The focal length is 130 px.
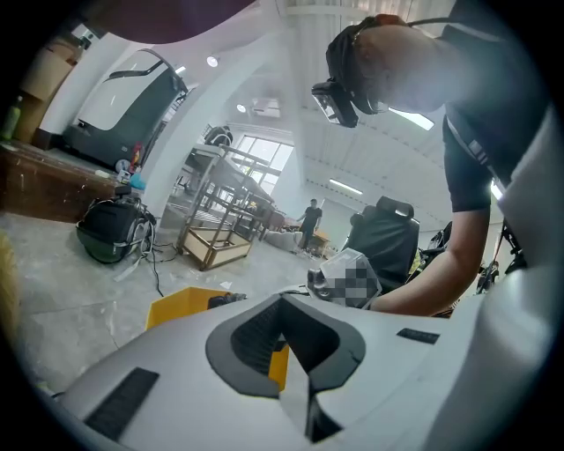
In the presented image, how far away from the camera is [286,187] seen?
18.240 ft

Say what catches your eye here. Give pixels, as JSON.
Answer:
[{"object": "yellow bin", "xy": [177, 308]}]

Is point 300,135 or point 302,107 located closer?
point 302,107

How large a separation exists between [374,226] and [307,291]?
113.0cm

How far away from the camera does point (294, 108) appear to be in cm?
210.1

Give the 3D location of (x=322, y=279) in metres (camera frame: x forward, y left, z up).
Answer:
(0.193, -0.057, -0.081)

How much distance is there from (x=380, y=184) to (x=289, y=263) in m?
3.714

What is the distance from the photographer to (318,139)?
3015 millimetres

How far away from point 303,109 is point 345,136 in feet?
3.557

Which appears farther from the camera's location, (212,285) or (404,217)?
(404,217)

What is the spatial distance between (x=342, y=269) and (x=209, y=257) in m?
0.828

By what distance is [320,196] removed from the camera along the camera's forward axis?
533.2 cm

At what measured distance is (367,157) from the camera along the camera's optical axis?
278.4 cm

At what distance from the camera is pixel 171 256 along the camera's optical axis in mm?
701

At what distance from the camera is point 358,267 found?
160 millimetres

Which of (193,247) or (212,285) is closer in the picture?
(212,285)

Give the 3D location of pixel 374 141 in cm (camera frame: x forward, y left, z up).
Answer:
(221.9, -189.1, 178.2)

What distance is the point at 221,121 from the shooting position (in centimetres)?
605.9
